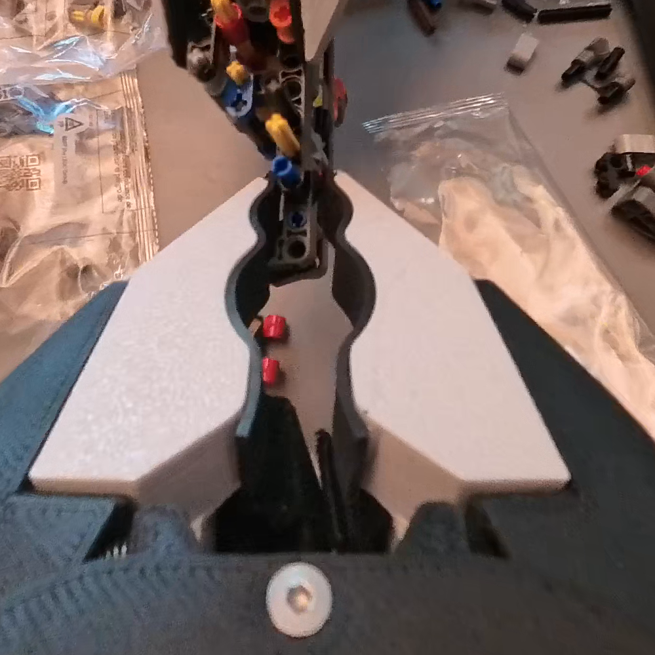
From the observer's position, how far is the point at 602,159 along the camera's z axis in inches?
7.99

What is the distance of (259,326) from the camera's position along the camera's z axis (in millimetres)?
193

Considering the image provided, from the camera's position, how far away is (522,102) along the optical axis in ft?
0.700

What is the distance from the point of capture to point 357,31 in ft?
0.727

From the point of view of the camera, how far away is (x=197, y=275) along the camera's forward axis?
0.311 feet

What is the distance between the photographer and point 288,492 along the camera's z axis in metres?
0.179

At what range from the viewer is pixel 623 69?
0.216 metres

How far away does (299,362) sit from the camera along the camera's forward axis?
19.4 cm

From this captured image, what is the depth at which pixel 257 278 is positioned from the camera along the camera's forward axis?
0.344 feet
